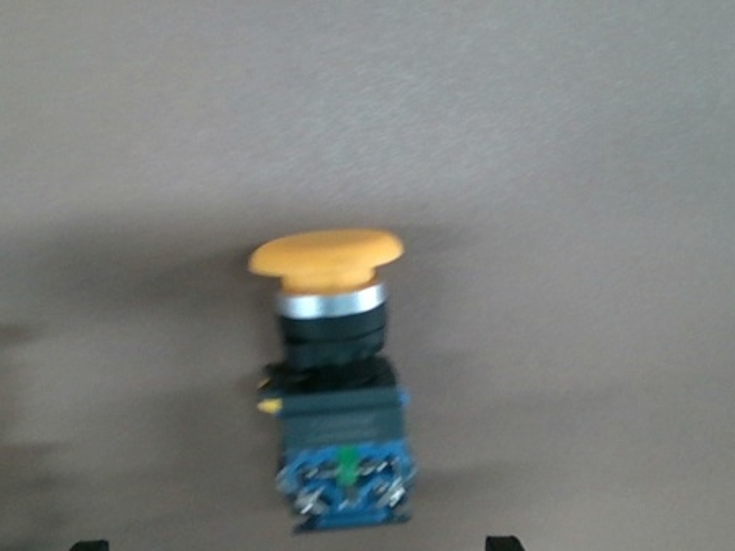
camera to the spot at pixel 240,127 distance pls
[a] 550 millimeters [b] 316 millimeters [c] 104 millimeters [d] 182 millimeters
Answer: d
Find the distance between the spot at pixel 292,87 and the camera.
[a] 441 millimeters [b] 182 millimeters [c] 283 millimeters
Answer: b
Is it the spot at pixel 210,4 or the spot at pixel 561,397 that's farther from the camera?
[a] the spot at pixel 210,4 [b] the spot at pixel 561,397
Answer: b
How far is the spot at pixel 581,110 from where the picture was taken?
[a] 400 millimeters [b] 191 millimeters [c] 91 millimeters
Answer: b
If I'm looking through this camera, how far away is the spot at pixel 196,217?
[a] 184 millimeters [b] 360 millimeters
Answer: a
